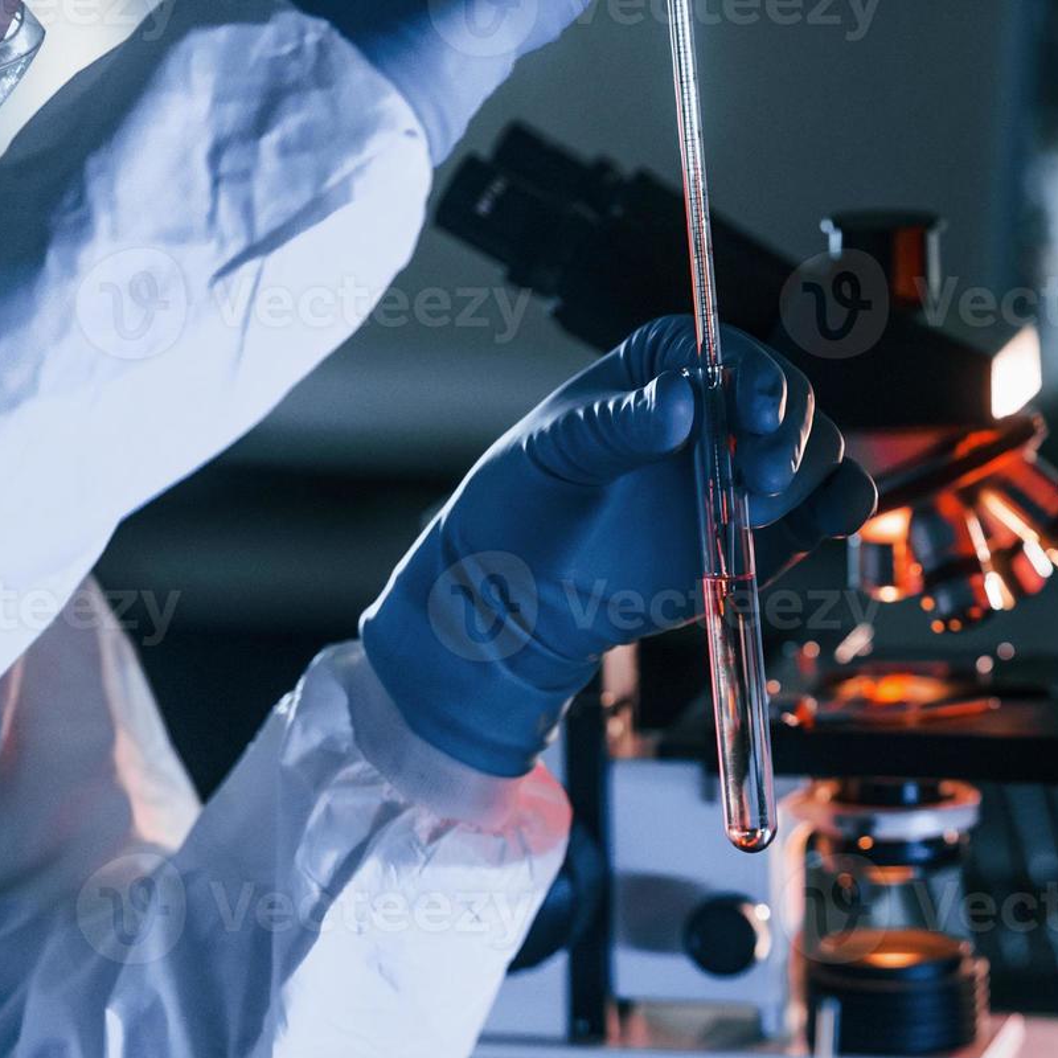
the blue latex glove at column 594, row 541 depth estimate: 85.6 cm.
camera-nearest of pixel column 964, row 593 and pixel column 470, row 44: Pixel column 470, row 44.
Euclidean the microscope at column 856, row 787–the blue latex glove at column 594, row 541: 20.2 cm.
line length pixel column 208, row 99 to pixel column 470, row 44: 7.1 cm.
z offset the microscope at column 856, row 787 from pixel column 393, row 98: 21.7 cm.
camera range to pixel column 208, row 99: 80.2 cm.
